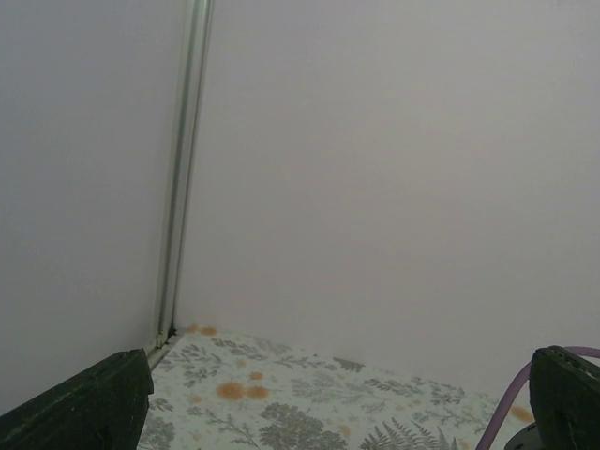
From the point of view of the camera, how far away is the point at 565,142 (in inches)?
22.58

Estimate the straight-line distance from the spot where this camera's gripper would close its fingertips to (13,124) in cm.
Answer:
38.0

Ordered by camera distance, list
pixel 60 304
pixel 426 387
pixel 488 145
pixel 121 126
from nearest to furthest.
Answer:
pixel 60 304
pixel 121 126
pixel 488 145
pixel 426 387

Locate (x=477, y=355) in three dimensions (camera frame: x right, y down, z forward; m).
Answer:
(0.313, 0.230, 0.691)

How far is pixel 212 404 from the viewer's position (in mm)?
580

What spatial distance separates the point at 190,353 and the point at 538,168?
625 mm

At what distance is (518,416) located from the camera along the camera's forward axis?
2.167ft

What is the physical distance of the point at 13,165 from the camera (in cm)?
36.6

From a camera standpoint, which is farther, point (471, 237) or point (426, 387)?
point (426, 387)

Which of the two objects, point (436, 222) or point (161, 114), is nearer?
point (161, 114)

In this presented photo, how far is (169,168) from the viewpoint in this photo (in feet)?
2.175

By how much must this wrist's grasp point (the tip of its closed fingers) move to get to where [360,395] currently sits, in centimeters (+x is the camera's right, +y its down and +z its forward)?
(9.0, 24.2, 55.7)

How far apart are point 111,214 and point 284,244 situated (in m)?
0.275

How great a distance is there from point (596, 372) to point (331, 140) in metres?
0.589

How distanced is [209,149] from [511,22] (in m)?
0.492

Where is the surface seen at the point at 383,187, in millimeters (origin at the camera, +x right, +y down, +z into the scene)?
(135, -59, 642)

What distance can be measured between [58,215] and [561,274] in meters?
0.705

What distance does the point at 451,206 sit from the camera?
630 mm

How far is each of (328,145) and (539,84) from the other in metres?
0.322

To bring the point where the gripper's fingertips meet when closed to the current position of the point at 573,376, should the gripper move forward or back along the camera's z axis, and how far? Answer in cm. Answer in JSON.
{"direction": "back", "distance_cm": 2.2}

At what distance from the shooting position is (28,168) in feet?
1.257

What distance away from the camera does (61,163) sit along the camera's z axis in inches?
16.62

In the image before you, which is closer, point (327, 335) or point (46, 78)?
point (46, 78)

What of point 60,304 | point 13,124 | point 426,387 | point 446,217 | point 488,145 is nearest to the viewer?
point 13,124

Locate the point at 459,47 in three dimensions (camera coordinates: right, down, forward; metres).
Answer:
(0.232, -0.257, 0.569)

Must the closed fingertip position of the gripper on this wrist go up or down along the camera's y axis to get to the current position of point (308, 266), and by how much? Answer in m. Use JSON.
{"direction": "down", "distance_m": 0.038}

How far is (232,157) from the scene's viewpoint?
0.674 metres
